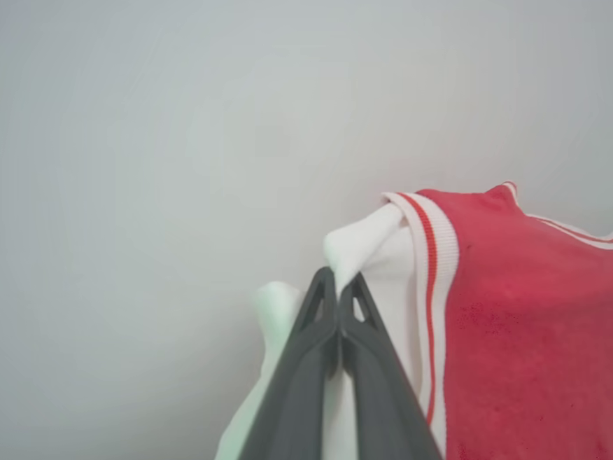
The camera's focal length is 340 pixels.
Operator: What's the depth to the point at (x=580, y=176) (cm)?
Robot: I'd estimate 24.0 centimeters.
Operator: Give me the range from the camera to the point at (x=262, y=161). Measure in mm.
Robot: The depth is 204 millimeters.
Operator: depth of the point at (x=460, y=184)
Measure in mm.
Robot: Roughly 229 millimeters from the viewpoint.
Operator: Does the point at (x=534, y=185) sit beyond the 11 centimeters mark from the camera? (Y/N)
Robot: Y
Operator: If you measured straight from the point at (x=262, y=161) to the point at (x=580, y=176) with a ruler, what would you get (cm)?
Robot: ~23.7 centimeters
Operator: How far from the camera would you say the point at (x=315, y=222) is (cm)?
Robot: Close to 21.3 centimeters.
